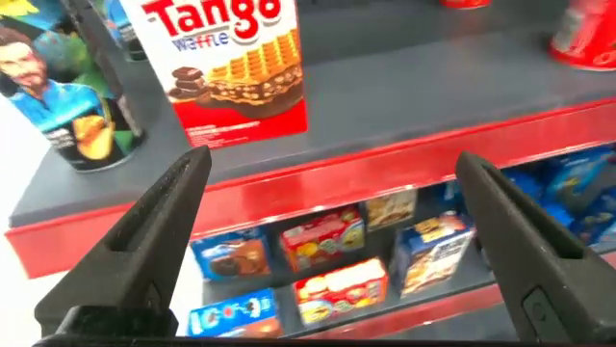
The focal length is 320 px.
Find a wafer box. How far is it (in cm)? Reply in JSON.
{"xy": [221, 43], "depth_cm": 19.3}
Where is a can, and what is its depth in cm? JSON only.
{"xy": [582, 47], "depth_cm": 28.3}
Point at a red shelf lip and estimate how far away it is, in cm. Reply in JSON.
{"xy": [253, 200], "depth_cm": 24.1}
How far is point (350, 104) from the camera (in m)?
0.28
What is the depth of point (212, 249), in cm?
55.9
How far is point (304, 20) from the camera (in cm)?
42.1
